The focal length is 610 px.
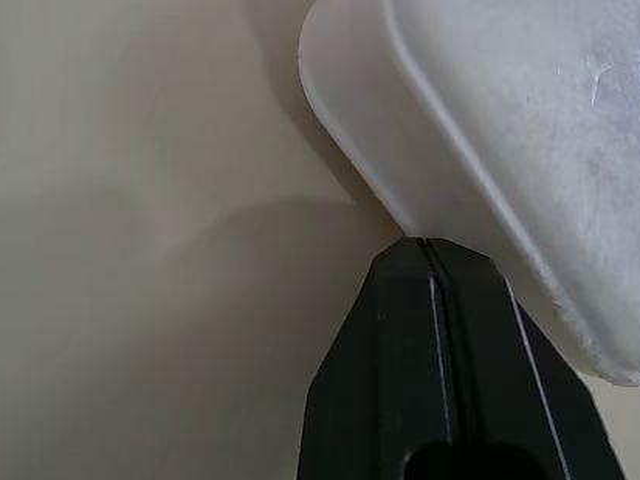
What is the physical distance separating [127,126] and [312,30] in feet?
0.09

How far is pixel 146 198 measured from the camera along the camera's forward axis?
8.5 cm

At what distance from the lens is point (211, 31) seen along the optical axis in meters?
0.09

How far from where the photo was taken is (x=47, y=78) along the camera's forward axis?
0.266 feet

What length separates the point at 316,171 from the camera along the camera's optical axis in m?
0.10

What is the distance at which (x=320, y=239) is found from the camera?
0.320 feet

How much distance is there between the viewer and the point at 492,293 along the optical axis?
0.231 ft

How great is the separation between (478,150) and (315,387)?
3.7cm

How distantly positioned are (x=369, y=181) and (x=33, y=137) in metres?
0.04

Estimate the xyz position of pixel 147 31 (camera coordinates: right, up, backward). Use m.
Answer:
(-0.024, 0.030, -0.089)

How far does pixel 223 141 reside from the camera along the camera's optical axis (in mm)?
92

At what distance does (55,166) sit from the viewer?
3.16 inches

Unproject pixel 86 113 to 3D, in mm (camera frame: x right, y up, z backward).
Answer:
(-31, 17, -83)

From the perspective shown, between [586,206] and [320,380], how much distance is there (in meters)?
0.05

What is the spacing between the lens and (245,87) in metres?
0.10

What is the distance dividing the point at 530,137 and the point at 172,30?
5.4cm

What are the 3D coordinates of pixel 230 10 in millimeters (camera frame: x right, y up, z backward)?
(-14, 36, -96)

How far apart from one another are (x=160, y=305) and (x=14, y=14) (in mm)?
42
